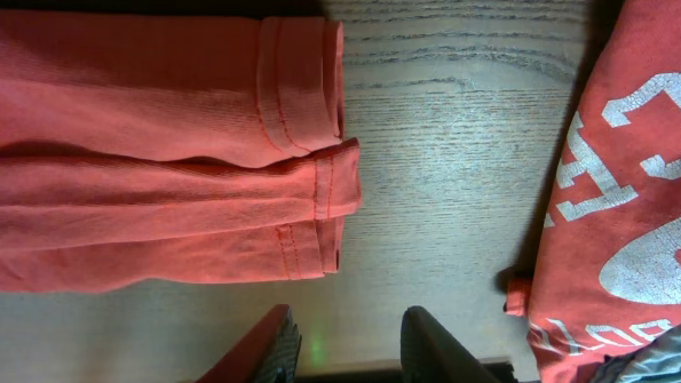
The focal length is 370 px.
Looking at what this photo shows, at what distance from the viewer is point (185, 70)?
0.357 ft

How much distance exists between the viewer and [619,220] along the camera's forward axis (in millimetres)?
170

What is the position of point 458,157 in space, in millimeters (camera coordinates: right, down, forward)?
(55, -16, 173)

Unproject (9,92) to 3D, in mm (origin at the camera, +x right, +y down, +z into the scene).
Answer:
(-99, -30, 111)

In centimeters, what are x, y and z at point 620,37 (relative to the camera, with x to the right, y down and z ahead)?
(9.4, -5.2, 12.2)

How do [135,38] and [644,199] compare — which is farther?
[644,199]

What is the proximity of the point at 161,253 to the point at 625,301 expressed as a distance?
0.788 feet

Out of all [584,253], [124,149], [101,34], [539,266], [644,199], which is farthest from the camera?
[539,266]

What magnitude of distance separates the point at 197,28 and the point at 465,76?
97mm

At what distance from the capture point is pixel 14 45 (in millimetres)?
105

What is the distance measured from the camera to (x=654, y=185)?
156 millimetres

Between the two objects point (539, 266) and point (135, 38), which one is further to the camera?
point (539, 266)

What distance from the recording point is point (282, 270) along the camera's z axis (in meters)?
0.19

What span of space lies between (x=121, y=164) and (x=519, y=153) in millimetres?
169

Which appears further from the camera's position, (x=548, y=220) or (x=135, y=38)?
(x=548, y=220)

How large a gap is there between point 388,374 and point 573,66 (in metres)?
0.32

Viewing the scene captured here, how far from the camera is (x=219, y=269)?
0.19 m

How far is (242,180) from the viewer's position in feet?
0.46

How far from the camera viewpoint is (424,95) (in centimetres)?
14.9

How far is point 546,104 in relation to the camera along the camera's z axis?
6.10 inches

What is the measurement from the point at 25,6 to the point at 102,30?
0.110 feet

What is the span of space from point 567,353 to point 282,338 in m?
0.24

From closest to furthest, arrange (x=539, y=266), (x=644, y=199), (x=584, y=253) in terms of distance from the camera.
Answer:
(x=644, y=199)
(x=584, y=253)
(x=539, y=266)
